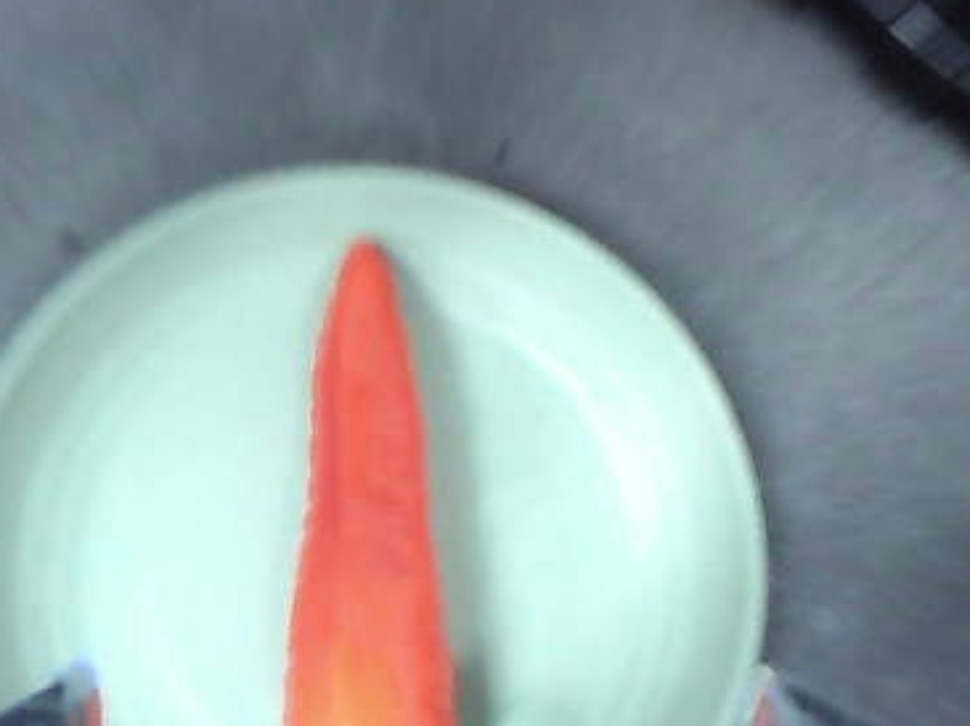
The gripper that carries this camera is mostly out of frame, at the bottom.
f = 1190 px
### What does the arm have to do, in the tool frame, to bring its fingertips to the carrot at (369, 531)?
left 0.013 metres, down 0.041 metres, forward 0.139 metres

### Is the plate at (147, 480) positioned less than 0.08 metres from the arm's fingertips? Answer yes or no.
no

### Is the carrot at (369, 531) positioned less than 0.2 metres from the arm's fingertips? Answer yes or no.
yes

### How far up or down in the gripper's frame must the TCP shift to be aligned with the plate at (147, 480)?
down 0.043 metres

